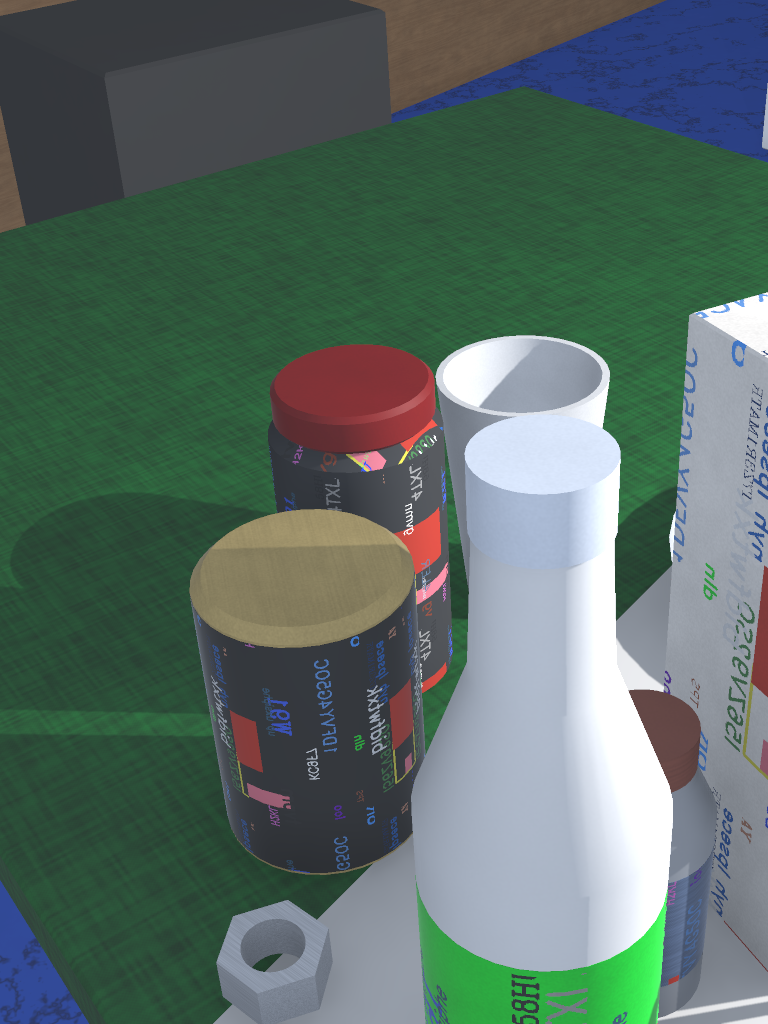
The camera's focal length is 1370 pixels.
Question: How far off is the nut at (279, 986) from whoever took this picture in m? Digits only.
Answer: 0.423

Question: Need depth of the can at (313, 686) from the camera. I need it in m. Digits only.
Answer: 0.429

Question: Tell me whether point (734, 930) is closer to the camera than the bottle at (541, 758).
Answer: no

